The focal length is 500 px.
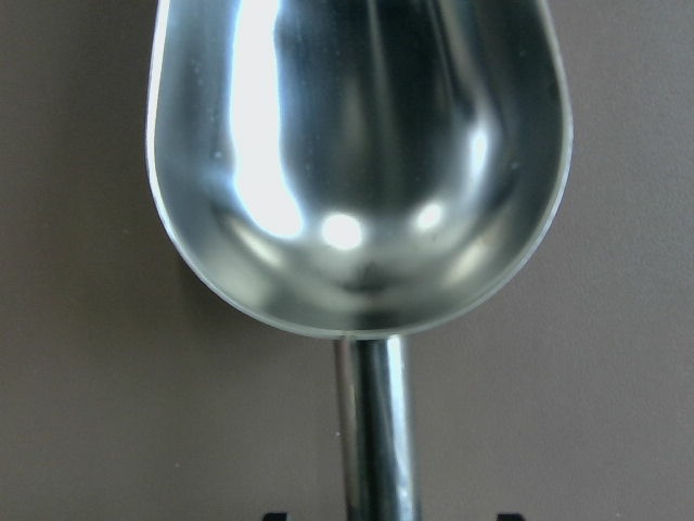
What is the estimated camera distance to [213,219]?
13.0 cm

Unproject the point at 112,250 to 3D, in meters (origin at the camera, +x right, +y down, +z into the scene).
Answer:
(-0.078, -0.003, 0.166)

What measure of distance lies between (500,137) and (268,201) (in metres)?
0.065

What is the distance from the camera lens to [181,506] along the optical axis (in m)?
0.178

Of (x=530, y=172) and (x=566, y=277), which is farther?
(x=566, y=277)

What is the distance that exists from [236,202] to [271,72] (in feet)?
0.121

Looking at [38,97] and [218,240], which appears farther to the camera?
[38,97]

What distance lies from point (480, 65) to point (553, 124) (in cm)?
2.5

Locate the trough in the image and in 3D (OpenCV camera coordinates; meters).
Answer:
(358,164), at (0.003, -0.026, 0.140)

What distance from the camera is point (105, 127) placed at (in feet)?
0.528

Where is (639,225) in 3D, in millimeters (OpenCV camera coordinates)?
(92, -11, 159)

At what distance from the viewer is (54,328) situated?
171 mm

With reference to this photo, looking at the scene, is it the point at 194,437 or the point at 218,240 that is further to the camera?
the point at 194,437

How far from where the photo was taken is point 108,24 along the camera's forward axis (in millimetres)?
157

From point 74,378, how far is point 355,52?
0.142 meters

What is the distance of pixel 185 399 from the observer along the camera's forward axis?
0.172m

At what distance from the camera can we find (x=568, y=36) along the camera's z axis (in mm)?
152

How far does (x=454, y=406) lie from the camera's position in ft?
0.555
